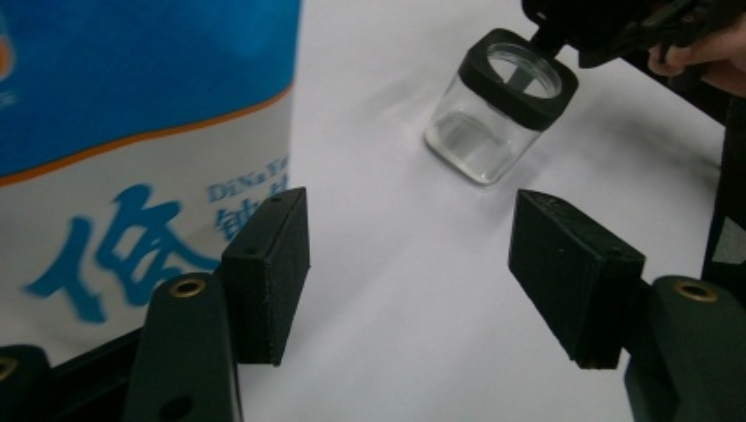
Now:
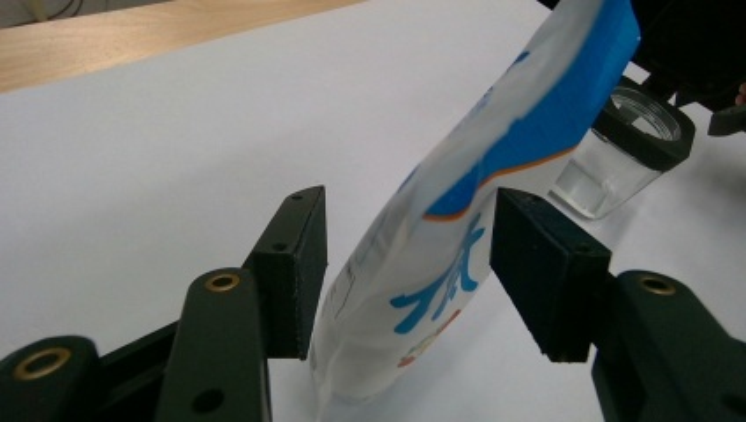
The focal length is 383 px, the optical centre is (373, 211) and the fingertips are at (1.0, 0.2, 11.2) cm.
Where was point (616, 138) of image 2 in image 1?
[494, 99]
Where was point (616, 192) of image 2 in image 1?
[514, 155]
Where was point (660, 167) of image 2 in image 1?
[537, 127]
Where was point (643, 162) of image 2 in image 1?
[520, 123]
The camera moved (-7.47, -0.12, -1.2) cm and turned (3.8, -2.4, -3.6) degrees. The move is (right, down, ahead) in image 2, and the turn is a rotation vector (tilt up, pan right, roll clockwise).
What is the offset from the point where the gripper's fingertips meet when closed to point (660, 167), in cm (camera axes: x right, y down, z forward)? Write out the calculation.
Match in image 1: (537, 127)
Lens distortion: small
Without the rotation = (537, 127) rotated by (-3.8, 2.4, 3.6) degrees = (559, 163)
Shift in x = 559 − 660 = -101 px
Pixels from centre = 559 − 373 = 186 px
Depth = (focal length × move right − pixels from centre × move ahead) / shift = (383 × (-7.47) − 186 × (-1.2)) / (-101) = (-2861.01 − (-223.2)) / (-101) = -2637.81 / (-101) = 26.1 cm
Right of the camera ≈ 19.8 cm
Down from the camera ≈ -3.0 cm
From the fingertips = (right, down, depth) − fingertips = (19.8, -3.0, 26.1) − (1.0, 0.2, 11.2) = (18.8, -3.2, 14.9) cm
Would the fingertips close on that exact spot? no
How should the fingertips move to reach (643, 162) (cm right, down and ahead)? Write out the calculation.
Match in image 1: (520, 123)
Lens distortion: small
Without the rotation = (520, 123) rotated by (-3.8, 2.4, 3.6) degrees = (541, 158)
Shift in x = 541 − 643 = -102 px
Pixels from centre = 541 − 373 = 168 px
Depth = (focal length × move right − pixels from centre × move ahead) / shift = (383 × (-7.47) − 168 × (-1.2)) / (-102) = (-2861.01 − (-201.6)) / (-102) = -2659.41 / (-102) = 26.1 cm
Right of the camera ≈ 18.6 cm
Down from the camera ≈ -3.3 cm
From the fingertips = (right, down, depth) − fingertips = (18.6, -3.3, 26.1) − (1.0, 0.2, 11.2) = (17.6, -3.5, 14.9) cm
Would the fingertips close on that exact spot? no
